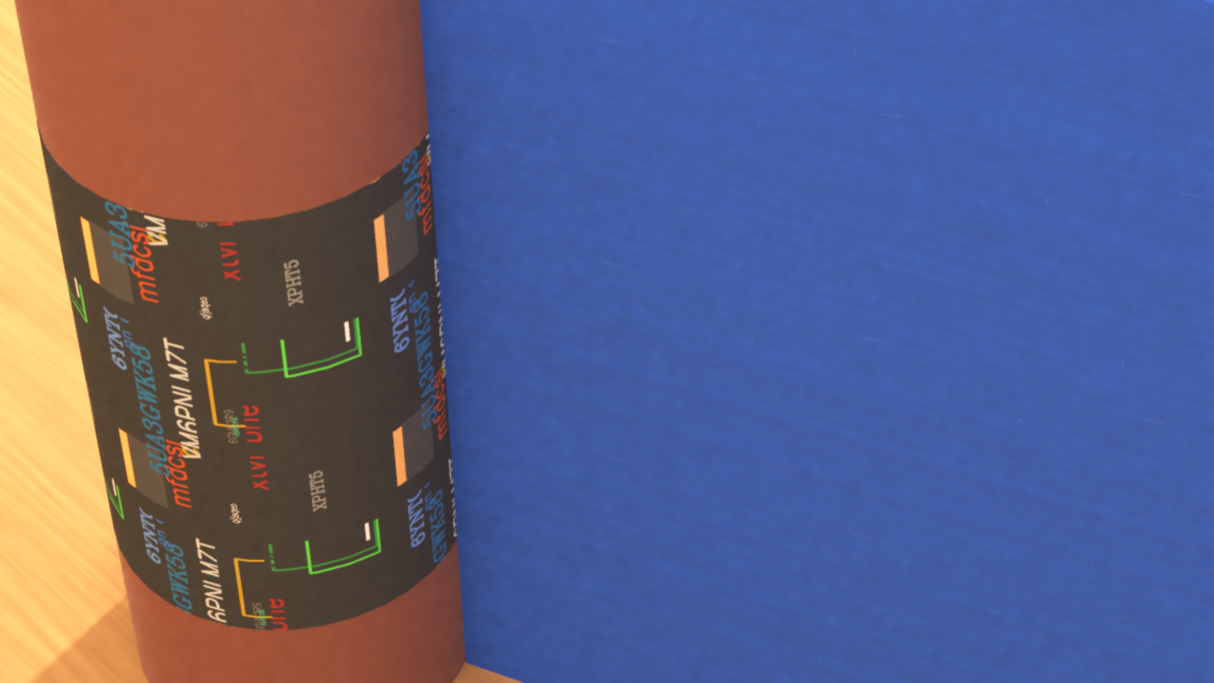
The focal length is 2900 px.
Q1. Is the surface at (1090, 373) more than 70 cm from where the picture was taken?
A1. nope

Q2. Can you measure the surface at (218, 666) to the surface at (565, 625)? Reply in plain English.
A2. Roughly 7.3 cm.

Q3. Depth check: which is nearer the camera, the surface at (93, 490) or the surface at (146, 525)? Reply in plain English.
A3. Closer: the surface at (146, 525)

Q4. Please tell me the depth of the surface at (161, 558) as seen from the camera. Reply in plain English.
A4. Depth: 58.7 cm.

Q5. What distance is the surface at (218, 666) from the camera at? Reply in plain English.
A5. Close to 60.2 cm.

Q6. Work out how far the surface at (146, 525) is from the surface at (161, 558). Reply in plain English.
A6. Somewhere around 0.8 cm.

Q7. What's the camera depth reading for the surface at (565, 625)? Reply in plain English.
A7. 61.2 cm from the camera.

